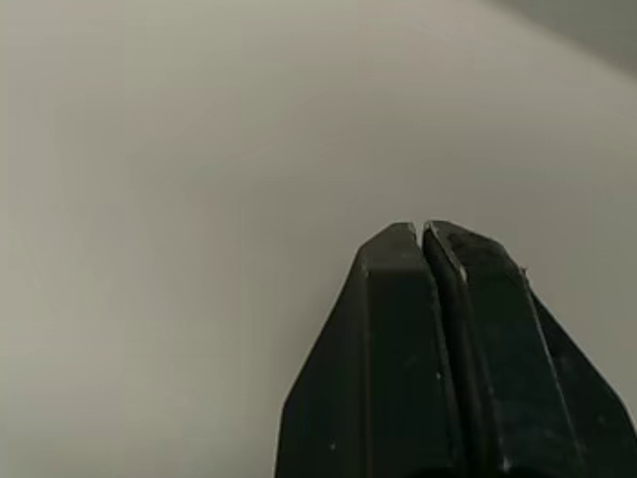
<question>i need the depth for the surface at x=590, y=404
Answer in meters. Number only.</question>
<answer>0.063</answer>
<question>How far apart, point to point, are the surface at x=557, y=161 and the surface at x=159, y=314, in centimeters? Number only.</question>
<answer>6.9</answer>
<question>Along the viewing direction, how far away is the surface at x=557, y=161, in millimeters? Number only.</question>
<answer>118</answer>
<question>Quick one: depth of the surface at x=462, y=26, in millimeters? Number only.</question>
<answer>120</answer>
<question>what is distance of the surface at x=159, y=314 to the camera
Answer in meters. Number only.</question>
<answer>0.107</answer>
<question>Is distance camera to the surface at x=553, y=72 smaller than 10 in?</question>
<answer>Yes</answer>
